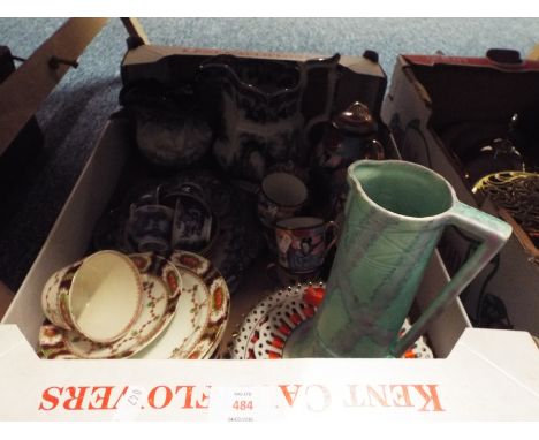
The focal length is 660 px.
Checking: how far is the green ceramic jug near [391, 262] from my camera right now? Reply in plain English.
Answer: It's roughly 23.0in from the lens.
Work out how far the white teacup near [95, 296] is from the camera's viewpoint. Reply in plain English.
Answer: About 30.1in from the camera.
So how far away from us is the spot at pixel [335, 301] in this picture? Reply in plain English.
Answer: Somewhere near 25.5in.
